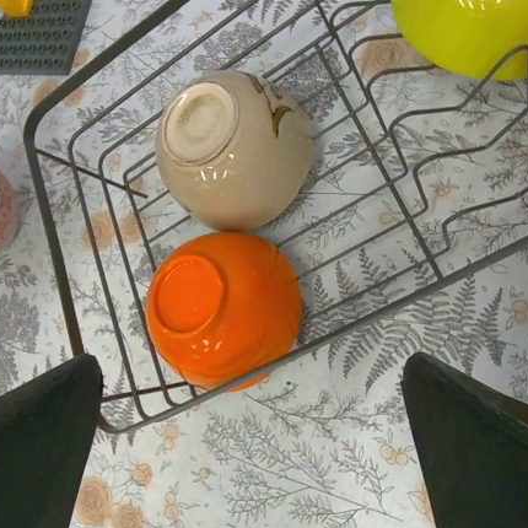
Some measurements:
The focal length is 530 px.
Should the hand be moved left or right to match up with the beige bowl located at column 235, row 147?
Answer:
left
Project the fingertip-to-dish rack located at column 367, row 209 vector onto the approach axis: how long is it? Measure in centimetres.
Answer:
21.5
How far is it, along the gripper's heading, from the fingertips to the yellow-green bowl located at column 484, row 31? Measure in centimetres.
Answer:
20.3
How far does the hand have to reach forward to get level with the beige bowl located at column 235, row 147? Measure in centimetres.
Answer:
21.1
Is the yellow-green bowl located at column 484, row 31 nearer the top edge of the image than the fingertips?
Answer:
yes
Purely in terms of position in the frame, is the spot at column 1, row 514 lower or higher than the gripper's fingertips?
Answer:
lower
